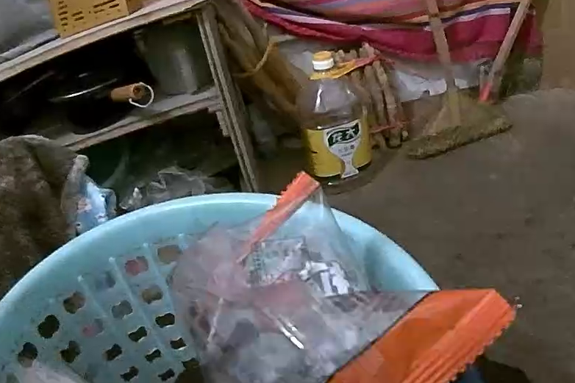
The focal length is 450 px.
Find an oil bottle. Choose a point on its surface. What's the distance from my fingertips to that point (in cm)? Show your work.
Where the fingertips would meet: at (353, 333), depth ≈ 12.9 cm
Oil bottle: at (337, 145), depth ≈ 105.3 cm
Ahead = object depth - fingertip depth = 105.3 - 12.9 = 92.4 cm
Right of the fingertips ≈ -3.0 cm
Down from the fingertips ≈ -18.4 cm
Distance = √(ahead² + right² + down²) = √(92.4² + (-3.0)² + (-18.4)²) = 94.3 cm
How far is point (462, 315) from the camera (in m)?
0.095
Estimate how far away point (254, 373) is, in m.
0.096
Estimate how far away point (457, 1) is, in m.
1.209
